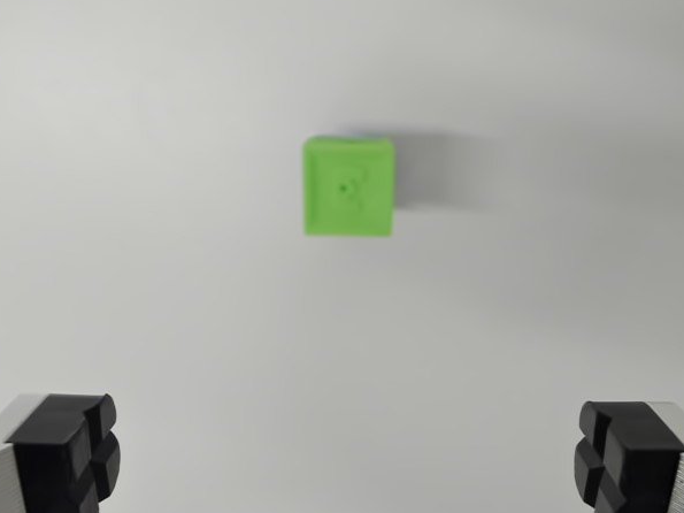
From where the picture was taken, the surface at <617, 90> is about 42.8 centimeters away.
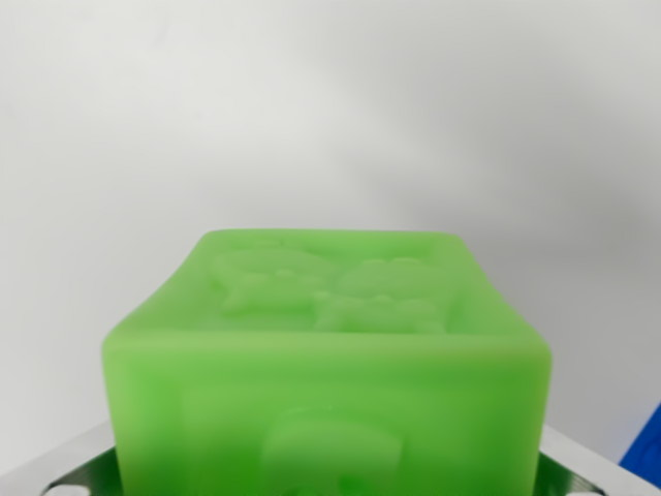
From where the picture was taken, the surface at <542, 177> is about 24.3 centimeters away.
